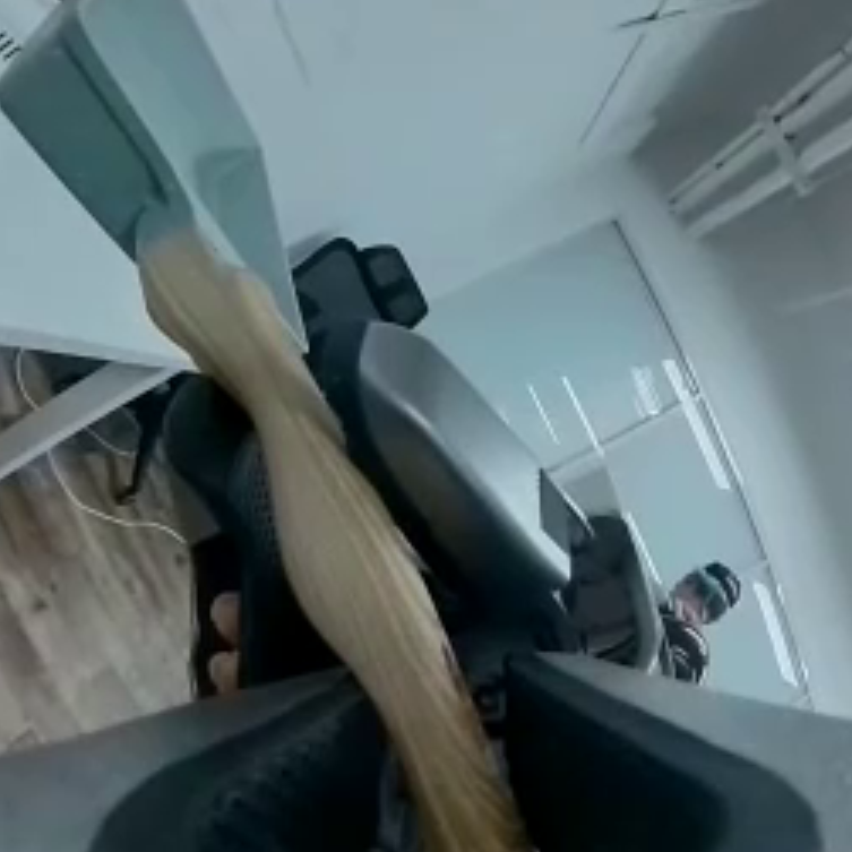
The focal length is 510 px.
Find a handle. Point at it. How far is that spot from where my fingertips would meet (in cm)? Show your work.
Where the fingertips would meet: pixel (471, 654), depth: about 11.0 cm
Handle: pixel (344, 554), depth: about 8.3 cm
Ahead = object depth - fingertip depth = 8.3 - 11.0 = -2.7 cm
Right of the fingertips: about -2.3 cm
Down from the fingertips: about -3.1 cm
Total distance = sqrt(ahead^2 + right^2 + down^2) = sqrt((-2.7)^2 + (-2.3)^2 + (-3.1)^2) = 4.7 cm
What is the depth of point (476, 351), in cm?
269.3
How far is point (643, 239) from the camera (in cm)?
266.0
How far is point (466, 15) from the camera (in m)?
1.025
